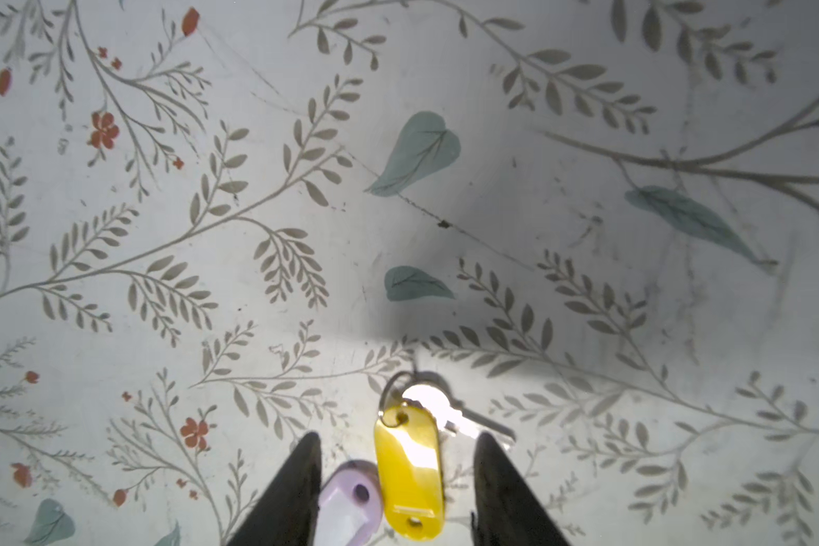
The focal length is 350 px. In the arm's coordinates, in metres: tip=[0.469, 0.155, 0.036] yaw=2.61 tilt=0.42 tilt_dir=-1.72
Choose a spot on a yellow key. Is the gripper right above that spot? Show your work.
Yellow key: at (407, 455)
Going straight down, the gripper lands at: (414, 411)
Gap right in the image ~ -0.002 m
Gap up in the image ~ -0.014 m
Image right, in the arm's axes = (cos(yaw), sin(yaw)) = (cos(2.61), sin(2.61)) = (-0.862, 0.507)
Image up, in the arm's axes = (-sin(yaw), cos(yaw)) = (-0.507, -0.862)
Move = gap right * image right + gap up * image up = -0.002 * (-0.862, 0.507) + (-0.014) * (-0.507, -0.862) = (0.009, 0.011) m
New position = tip + move = (0.469, 0.155) + (0.009, 0.011) = (0.478, 0.166) m
Distance to move = sqrt(0.009**2 + 0.011**2) = 0.014 m
Lined up (within 0.02 m)? 0.014 < 0.02, so yes
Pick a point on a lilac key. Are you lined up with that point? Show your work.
Lilac key: at (348, 520)
Going straight down, the gripper lands at: (414, 411)
Gap right in the image ~ -0.023 m
Gap up in the image ~ -0.041 m
Image right, in the arm's axes = (cos(yaw), sin(yaw)) = (cos(2.61), sin(2.61)) = (-0.862, 0.507)
Image up, in the arm's axes = (-sin(yaw), cos(yaw)) = (-0.507, -0.862)
Move = gap right * image right + gap up * image up = -0.023 * (-0.862, 0.507) + (-0.041) * (-0.507, -0.862) = (0.041, 0.024) m
New position = tip + move = (0.469, 0.155) + (0.041, 0.024) = (0.510, 0.179) m
Distance to move = sqrt(0.041**2 + 0.024**2) = 0.048 m
Lined up (within 0.02 m)? 0.048 >= 0.02, so no
